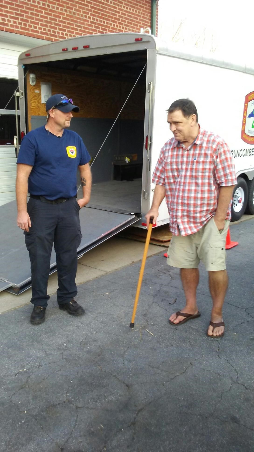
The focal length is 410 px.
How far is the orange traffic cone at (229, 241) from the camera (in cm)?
647.3
